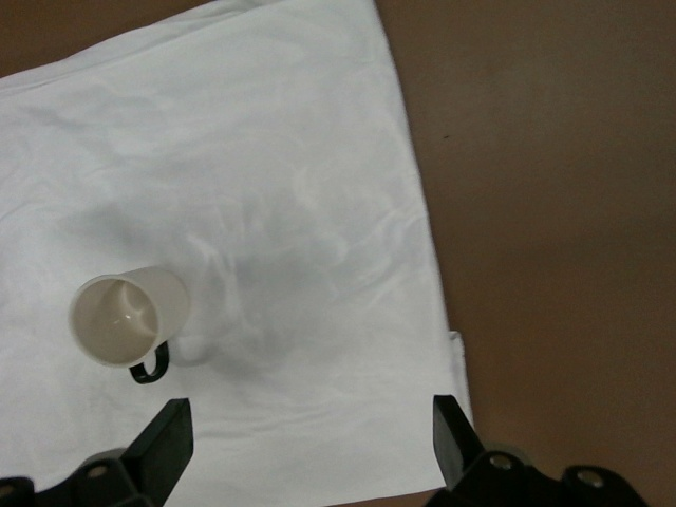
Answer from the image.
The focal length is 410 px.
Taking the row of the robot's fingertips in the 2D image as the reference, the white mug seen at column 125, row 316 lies above it.
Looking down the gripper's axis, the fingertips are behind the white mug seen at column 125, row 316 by 0.290 metres.
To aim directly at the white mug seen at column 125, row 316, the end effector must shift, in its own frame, down.
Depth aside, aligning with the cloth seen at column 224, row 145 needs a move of 0.114 metres to the left and 0.147 metres up.
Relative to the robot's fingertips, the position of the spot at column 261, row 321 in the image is higher.
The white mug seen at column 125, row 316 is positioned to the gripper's left.
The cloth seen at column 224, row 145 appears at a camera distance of 0.450 metres.
